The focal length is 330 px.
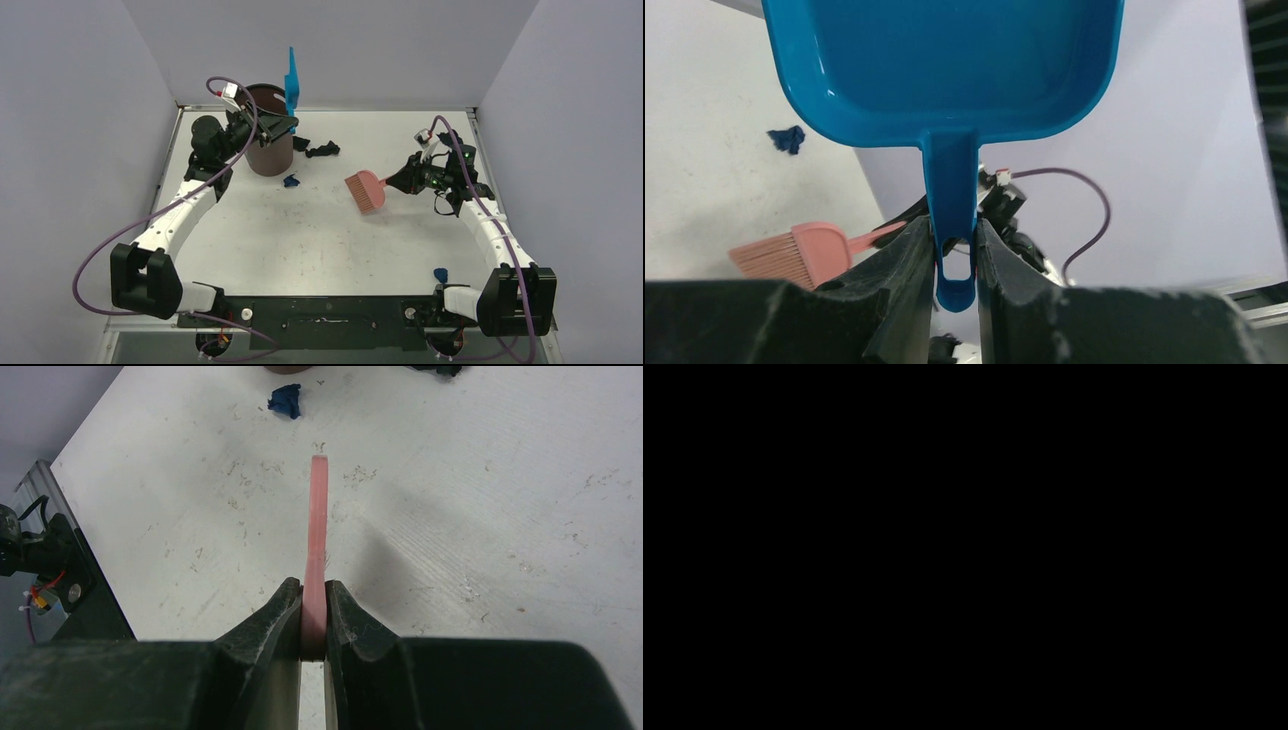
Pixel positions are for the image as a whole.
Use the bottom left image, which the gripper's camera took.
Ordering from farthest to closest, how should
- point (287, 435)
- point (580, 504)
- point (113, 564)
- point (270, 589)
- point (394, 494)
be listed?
1. point (113, 564)
2. point (287, 435)
3. point (270, 589)
4. point (394, 494)
5. point (580, 504)

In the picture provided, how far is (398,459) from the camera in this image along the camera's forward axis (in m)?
0.351

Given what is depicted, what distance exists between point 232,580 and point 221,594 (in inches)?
0.88

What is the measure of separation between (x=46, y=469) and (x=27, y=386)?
0.153m

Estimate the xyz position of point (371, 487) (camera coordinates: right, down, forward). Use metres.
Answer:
(0.056, -0.064, 0.355)

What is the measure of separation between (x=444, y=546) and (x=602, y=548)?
11.8cm

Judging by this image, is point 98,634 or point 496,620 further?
point 98,634

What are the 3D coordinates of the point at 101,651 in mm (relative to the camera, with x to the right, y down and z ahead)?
(-21, 10, 32)

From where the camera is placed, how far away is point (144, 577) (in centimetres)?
46.7

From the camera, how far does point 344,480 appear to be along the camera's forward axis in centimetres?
37.2

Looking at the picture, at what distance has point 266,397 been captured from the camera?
0.459m

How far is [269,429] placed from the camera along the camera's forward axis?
44.2 cm

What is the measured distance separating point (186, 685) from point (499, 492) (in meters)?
0.329

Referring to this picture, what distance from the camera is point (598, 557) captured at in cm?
25.6

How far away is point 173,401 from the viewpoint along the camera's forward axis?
1.806 feet

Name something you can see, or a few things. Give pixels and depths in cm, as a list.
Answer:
- blue scrap (285, 399): 41.9 cm
- brush handle (317, 518): 17.8 cm

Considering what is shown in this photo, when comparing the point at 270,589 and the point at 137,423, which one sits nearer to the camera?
the point at 270,589

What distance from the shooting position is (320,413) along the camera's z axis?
41.1cm
